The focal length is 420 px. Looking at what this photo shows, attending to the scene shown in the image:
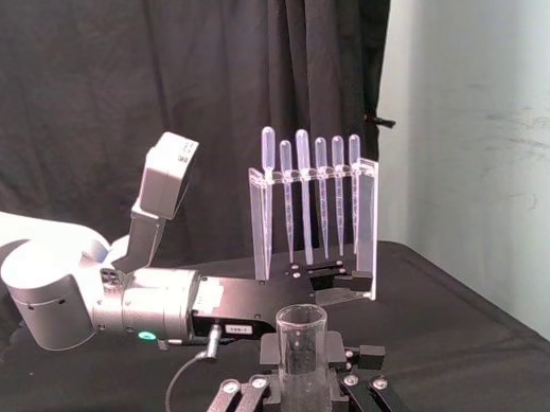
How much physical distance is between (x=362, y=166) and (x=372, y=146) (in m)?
0.68

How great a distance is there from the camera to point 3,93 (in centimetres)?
111.4

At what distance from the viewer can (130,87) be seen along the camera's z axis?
3.667 feet

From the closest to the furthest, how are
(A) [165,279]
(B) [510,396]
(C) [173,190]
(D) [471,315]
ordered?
(C) [173,190], (A) [165,279], (B) [510,396], (D) [471,315]

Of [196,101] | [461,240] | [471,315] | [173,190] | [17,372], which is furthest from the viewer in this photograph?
[196,101]

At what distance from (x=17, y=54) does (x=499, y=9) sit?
1.17 m

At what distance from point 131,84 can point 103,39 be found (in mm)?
131

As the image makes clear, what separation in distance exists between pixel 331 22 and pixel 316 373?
0.82 metres

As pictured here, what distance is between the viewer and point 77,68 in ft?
3.61

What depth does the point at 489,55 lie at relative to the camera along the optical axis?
875 millimetres

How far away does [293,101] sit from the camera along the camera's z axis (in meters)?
0.99

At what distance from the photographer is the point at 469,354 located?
0.46m

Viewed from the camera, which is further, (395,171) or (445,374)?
(395,171)

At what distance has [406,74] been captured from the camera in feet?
3.97

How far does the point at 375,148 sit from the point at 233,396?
3.690 feet

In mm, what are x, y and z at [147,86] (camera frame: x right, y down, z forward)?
(-343, -323, 1118)

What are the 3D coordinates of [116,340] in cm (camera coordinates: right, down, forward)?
(-19.8, 16.8, 52.1)

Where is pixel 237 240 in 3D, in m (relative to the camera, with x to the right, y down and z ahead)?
(-0.112, 0.105, 1.261)

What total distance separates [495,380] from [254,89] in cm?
85.7

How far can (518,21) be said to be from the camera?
78.5 cm

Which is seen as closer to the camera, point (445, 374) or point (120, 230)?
point (445, 374)

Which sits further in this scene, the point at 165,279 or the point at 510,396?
the point at 510,396

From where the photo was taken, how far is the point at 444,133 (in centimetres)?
106.6
